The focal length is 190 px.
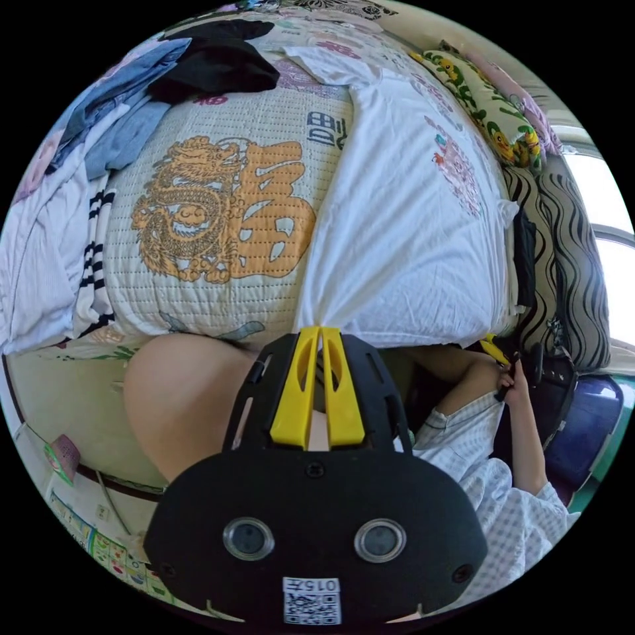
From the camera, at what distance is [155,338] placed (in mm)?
159

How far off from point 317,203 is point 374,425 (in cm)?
21.4

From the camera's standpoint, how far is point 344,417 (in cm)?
6.7

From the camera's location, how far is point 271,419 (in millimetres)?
66

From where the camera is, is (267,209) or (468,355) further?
(468,355)

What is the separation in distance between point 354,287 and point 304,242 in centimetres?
7.7

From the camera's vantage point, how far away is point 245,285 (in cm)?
17.4

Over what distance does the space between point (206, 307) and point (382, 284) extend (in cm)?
20.7

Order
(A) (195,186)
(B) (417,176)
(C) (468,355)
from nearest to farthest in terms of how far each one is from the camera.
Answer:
(A) (195,186) < (B) (417,176) < (C) (468,355)

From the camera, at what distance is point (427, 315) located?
281 mm

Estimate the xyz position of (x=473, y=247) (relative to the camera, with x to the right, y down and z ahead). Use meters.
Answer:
(0.333, -0.170, 0.306)

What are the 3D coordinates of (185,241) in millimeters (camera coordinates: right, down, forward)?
(-131, -80, 141)

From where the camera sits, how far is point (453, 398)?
39.3 cm

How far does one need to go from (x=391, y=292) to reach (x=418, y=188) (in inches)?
7.66

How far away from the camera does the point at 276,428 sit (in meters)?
0.063

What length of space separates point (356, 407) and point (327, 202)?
0.209 metres

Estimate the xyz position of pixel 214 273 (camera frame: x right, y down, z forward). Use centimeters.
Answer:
(-10.3, -5.0, 16.0)

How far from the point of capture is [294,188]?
0.559 feet

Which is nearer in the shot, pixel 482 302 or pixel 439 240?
pixel 439 240

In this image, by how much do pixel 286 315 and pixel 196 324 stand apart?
10.2cm

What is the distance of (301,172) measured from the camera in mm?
169

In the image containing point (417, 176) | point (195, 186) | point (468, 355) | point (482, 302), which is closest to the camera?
point (195, 186)

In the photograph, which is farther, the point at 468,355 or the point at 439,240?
the point at 468,355
